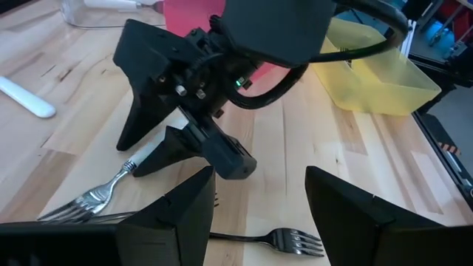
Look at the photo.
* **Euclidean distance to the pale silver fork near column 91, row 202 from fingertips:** 17.3 centimeters.
